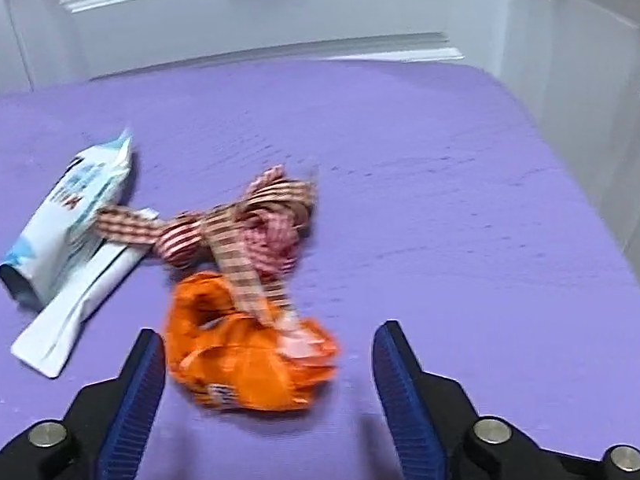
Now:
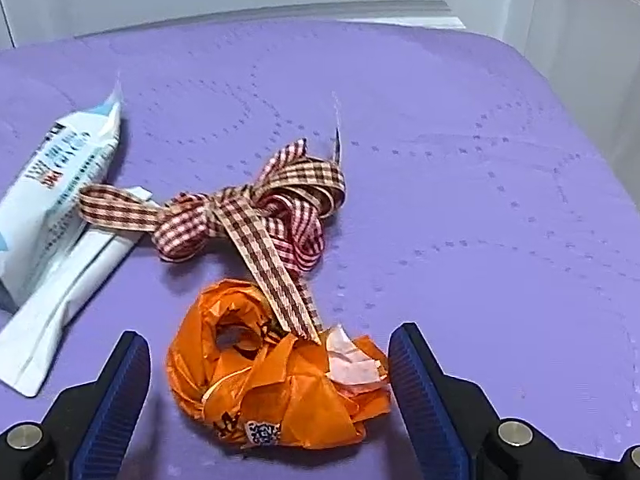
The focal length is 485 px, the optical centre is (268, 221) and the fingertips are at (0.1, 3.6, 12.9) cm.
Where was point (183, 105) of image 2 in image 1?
[186, 140]
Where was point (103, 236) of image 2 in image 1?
[116, 248]
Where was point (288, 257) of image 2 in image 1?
[266, 260]
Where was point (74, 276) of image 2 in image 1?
[91, 280]
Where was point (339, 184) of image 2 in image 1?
[310, 199]
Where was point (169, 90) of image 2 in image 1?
[173, 126]
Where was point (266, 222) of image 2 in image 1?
[247, 232]
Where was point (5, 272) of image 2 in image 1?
[34, 276]
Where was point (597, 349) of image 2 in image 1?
[550, 342]
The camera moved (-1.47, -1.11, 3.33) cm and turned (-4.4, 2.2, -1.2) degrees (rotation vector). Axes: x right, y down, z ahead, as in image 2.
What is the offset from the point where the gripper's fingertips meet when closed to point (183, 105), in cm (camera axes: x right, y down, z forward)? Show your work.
Same point in image 1: (186, 140)
Lens distortion: too large to triangulate
Estimated depth ~ 26.1 cm
Right of the camera ~ -4.7 cm
Down from the camera ~ -6.4 cm
From the fingertips = (right, down, depth) - fingertips = (-4.7, -6.4, 26.1) - (0.1, 3.6, 12.9) = (-4.8, -10.0, 13.2) cm
Would closing now pinch that exact spot? no
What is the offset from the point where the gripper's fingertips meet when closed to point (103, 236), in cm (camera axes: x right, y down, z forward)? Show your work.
Same point in image 1: (116, 248)
Lens distortion: small
With the camera's turn undone = (116, 248) rotated by (4.4, -2.2, 1.2) degrees = (95, 207)
Shift in y = 207 - 236 = -29 px
Pixels from centre = 207 - 221 = -14 px
Depth = (focal length * move down - pixels from centre * move ahead) / shift = (485 * (-1.11) - (-14) * 3.33) / (-29) = (-538.35 - (-46.62)) / (-29) = -491.73 / (-29) = 17.0 cm
Right of the camera ~ -6.0 cm
Down from the camera ~ 0.5 cm
From the fingertips = (right, down, depth) - fingertips = (-6.0, 0.5, 17.0) - (0.1, 3.6, 12.9) = (-6.1, -3.1, 4.1) cm
Would closing now pinch that exact spot? no
